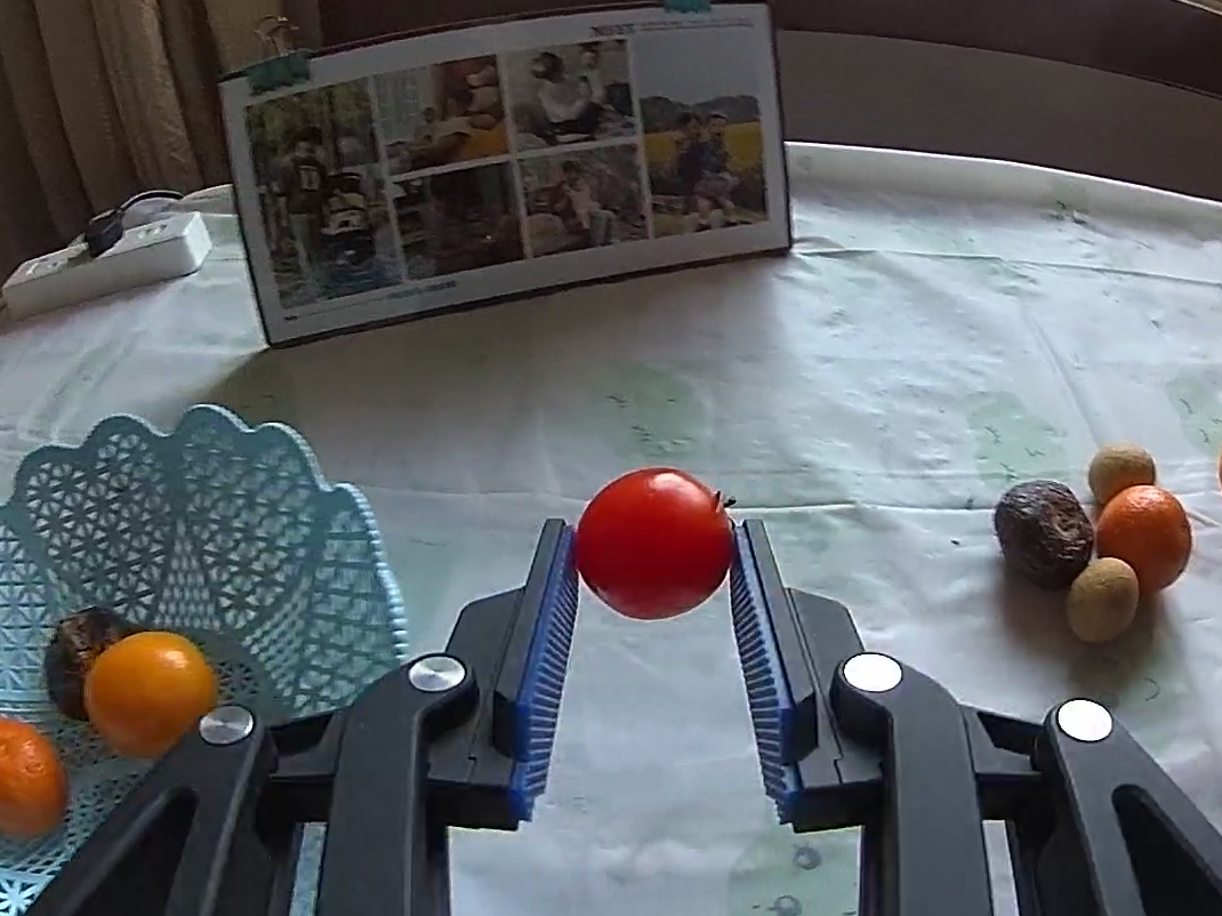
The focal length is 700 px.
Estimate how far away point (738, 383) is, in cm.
30.2
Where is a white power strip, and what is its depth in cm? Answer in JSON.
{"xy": [170, 244], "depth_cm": 39.5}
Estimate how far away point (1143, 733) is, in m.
0.159
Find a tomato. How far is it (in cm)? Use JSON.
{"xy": [652, 544], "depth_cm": 11.2}
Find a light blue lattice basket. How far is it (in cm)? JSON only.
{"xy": [214, 528], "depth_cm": 20.9}
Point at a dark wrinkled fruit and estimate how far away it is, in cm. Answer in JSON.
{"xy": [1045, 533], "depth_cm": 20.3}
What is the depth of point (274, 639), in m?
0.194
